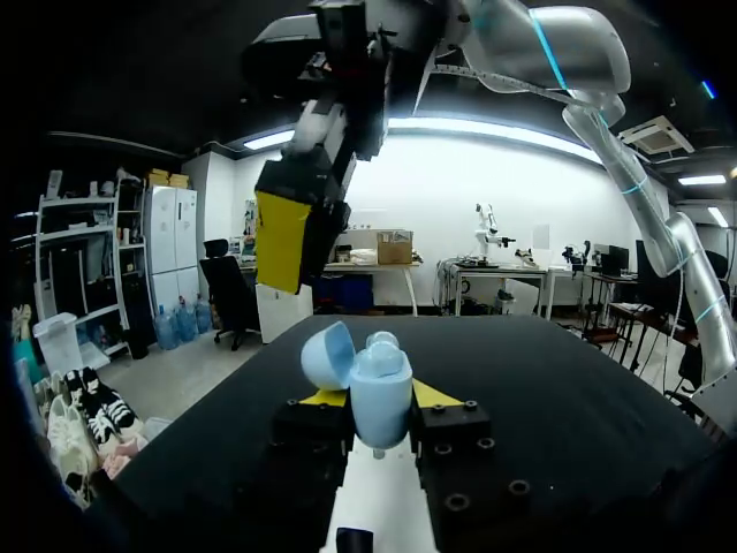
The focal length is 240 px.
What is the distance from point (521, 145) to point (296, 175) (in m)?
3.756

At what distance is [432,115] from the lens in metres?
2.261

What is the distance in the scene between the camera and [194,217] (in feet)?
8.139

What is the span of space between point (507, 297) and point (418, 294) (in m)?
1.118

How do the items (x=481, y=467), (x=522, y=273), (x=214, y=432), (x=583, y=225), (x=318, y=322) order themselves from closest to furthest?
(x=481, y=467) → (x=214, y=432) → (x=318, y=322) → (x=522, y=273) → (x=583, y=225)

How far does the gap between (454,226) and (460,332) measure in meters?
2.596

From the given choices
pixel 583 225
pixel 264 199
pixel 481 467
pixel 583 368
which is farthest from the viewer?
pixel 583 225

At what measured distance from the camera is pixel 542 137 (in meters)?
2.198

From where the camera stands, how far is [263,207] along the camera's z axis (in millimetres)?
76

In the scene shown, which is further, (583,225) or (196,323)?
(583,225)

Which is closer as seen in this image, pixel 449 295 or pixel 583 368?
pixel 583 368

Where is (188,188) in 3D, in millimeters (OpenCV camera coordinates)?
(-2892, -1492, 2443)

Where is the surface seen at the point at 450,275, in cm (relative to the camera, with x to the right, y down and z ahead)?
(67.6, -14.7, 245.7)

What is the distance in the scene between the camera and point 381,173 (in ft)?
9.413

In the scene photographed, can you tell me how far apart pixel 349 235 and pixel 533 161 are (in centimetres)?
279.2

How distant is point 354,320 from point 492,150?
3.217 m

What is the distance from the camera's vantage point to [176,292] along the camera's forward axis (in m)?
2.216

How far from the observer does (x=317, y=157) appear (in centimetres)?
7.5

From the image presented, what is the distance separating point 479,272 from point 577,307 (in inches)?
91.24

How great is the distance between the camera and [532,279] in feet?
7.239

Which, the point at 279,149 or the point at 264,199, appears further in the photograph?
the point at 279,149

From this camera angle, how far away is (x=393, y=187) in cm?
287.8

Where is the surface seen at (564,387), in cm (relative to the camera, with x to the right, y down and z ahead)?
(26.6, 14.5, 26.7)
